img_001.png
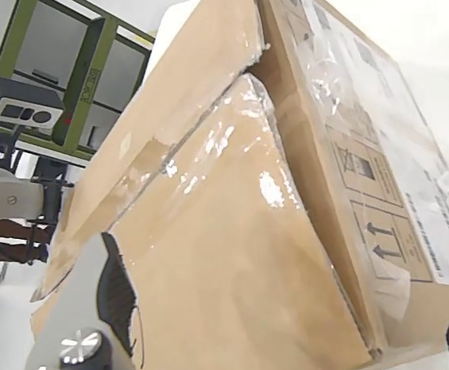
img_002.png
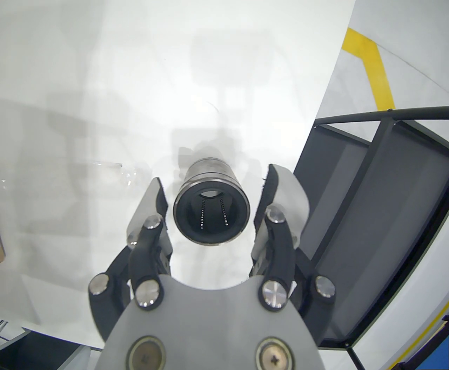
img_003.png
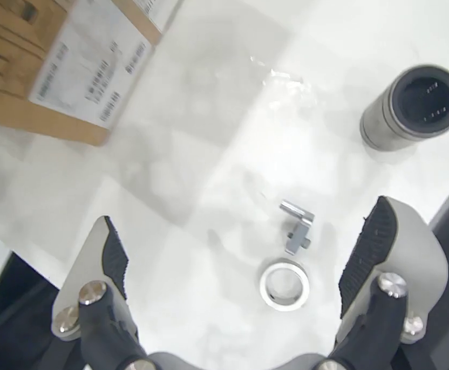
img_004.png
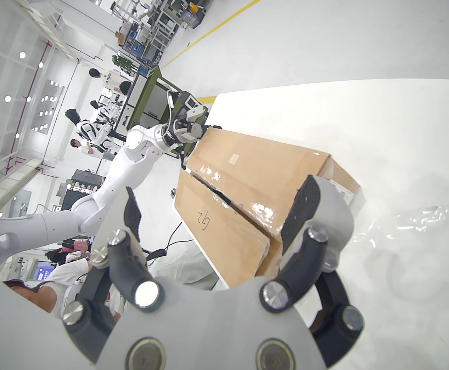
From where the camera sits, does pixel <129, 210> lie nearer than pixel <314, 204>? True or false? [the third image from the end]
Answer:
true
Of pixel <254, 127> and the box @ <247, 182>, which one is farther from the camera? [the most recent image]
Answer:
pixel <254, 127>
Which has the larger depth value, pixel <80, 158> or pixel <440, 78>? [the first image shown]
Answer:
pixel <80, 158>
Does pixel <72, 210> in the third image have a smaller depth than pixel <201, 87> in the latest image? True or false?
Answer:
true
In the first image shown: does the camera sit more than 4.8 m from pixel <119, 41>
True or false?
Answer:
false
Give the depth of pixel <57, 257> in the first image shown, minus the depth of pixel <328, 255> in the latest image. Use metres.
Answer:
0.34 m
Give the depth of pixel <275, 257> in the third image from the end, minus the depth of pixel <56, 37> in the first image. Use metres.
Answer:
-1.86 m
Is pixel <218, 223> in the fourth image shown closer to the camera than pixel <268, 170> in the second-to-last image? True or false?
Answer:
false
